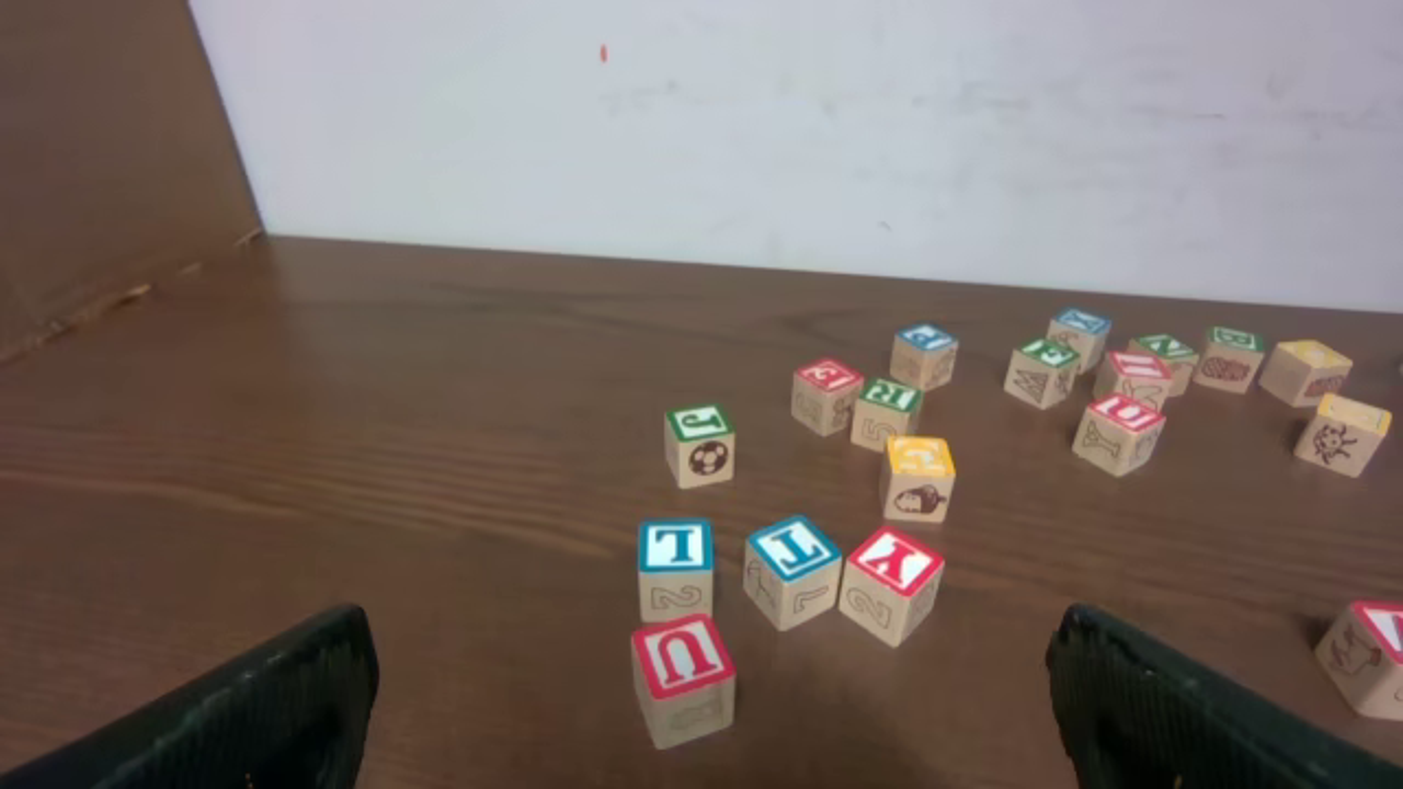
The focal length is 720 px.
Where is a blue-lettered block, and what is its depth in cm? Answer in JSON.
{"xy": [674, 540], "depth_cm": 29.9}
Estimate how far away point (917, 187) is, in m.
0.566
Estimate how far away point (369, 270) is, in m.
0.610
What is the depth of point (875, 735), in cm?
25.9
